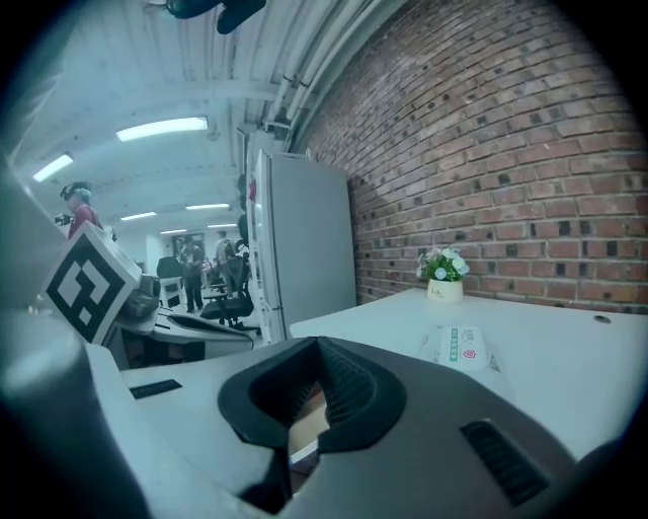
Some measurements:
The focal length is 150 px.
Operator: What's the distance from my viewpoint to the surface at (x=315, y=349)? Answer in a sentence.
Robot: From where the picture was taken, the surface at (x=315, y=349) is about 9.9 cm away.
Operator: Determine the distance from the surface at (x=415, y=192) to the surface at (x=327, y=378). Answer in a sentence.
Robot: The direct distance between the surface at (x=415, y=192) and the surface at (x=327, y=378) works out to 76.5 cm.
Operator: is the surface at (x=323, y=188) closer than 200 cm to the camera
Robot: Yes.
